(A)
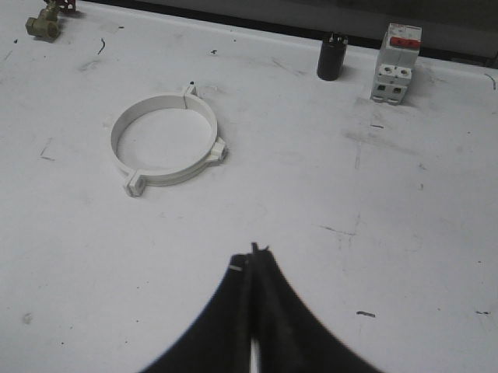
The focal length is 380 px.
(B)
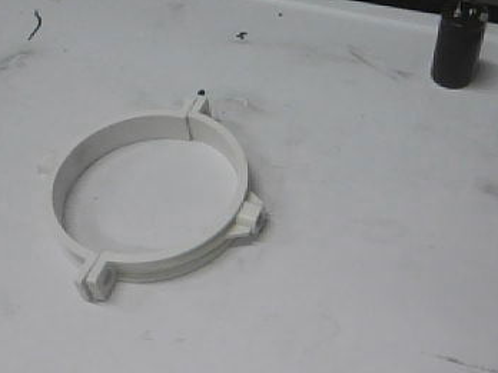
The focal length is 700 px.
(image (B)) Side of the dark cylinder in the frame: right.
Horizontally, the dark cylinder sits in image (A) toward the right.
